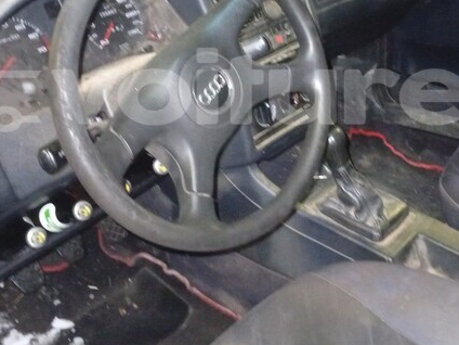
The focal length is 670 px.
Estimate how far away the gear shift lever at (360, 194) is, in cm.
123.4
